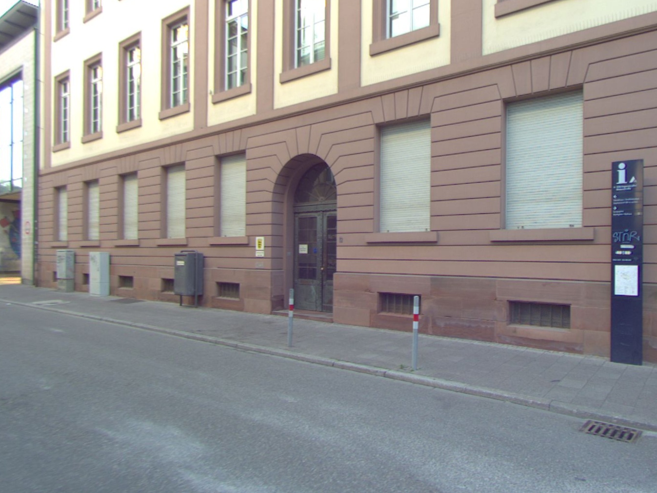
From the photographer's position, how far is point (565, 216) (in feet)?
25.3

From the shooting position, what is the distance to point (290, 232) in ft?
40.4

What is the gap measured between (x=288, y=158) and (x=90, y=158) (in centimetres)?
1022

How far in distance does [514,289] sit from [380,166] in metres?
3.72

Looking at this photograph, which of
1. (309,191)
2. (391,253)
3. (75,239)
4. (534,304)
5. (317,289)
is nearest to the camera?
(534,304)

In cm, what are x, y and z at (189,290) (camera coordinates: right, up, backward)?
(-374, -115, -1333)

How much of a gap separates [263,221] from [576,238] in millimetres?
7289

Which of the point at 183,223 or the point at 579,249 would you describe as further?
the point at 183,223

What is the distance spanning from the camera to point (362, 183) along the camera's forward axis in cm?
1015

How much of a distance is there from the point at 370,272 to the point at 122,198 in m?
11.0

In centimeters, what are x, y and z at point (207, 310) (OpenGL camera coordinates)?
(-310, -158, -1267)

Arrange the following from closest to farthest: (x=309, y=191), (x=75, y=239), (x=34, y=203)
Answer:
(x=309, y=191) < (x=75, y=239) < (x=34, y=203)

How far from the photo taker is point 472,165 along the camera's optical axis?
335 inches

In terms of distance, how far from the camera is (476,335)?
8.37 metres

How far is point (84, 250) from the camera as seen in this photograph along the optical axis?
18.6 m

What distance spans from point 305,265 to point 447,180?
4.62 metres

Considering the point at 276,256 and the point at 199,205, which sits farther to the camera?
the point at 199,205

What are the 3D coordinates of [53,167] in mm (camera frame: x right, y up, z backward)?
(-11063, 3075, -20355)

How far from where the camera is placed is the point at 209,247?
44.7 feet

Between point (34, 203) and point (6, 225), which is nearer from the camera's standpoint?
point (34, 203)

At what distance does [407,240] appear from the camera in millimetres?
9398

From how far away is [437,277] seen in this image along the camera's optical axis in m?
8.89

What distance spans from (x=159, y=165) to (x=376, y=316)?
9.10 meters
